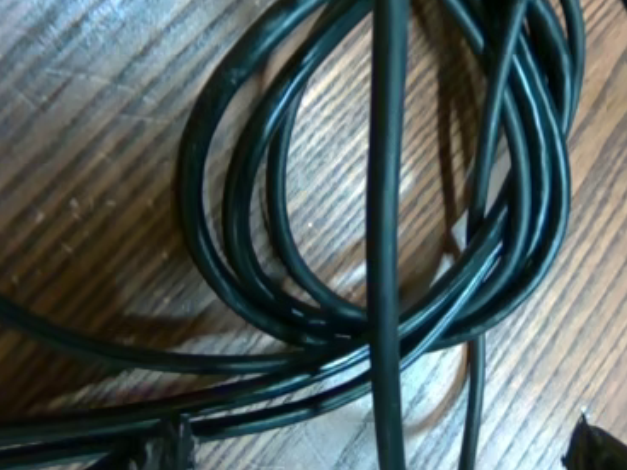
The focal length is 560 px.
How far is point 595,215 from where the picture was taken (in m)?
0.152

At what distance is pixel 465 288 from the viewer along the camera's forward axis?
0.122m

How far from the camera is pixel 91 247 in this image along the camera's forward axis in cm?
11.2

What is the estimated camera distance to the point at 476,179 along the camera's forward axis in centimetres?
12.5

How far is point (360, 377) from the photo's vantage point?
5.35 inches

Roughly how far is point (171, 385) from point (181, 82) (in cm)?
6.3

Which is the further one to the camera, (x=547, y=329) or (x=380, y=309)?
(x=547, y=329)

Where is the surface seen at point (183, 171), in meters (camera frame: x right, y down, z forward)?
(-0.025, -0.012, 0.112)

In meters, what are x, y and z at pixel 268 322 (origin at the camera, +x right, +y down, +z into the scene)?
(-0.009, 0.019, 0.122)

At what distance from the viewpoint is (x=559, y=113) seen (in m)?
0.118

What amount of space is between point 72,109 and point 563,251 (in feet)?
0.411

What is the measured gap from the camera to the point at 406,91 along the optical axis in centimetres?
12.6

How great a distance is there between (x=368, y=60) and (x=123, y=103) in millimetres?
51

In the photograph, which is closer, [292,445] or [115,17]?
[115,17]

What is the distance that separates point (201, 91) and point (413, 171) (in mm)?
50

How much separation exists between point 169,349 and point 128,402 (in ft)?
0.045

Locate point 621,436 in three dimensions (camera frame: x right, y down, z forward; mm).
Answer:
(107, 70, 177)

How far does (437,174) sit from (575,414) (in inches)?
3.82

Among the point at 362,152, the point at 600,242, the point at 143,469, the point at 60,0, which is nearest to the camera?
the point at 143,469

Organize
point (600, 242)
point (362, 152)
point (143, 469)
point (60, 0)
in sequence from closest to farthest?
1. point (143, 469)
2. point (60, 0)
3. point (362, 152)
4. point (600, 242)

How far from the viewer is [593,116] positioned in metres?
0.144

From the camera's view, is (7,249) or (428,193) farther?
(428,193)

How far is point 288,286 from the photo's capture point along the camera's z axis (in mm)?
126
